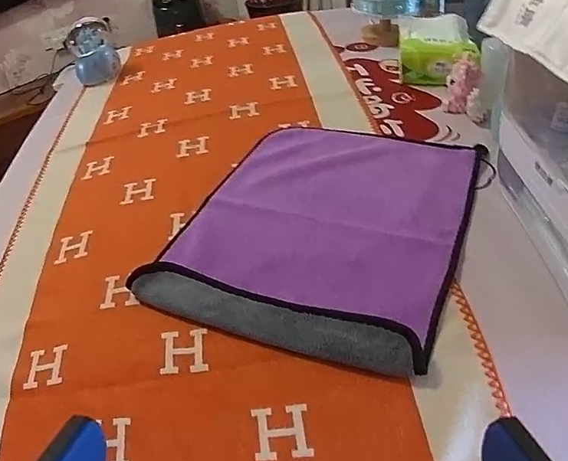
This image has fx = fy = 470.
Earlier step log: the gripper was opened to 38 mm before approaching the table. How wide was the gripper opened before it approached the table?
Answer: It was opened to 38 mm.
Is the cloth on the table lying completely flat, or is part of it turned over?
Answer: It is mostly spread out, but its near edge is folded over, showing the grey underside.
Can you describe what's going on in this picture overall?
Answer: A two-sided cloth with dark edging lies on a table covered by an orange runner patterned with pale letter H's. Various household items, including a green pack and a small pink figure, sit toward the back and right side. Two blue tips, probably the gripper's, show at the bottom corners.
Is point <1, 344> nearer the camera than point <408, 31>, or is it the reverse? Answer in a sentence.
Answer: It's point <1, 344>.
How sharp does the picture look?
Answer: Fairly clear but slightly soft
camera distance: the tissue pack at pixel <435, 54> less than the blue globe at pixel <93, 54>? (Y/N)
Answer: Y
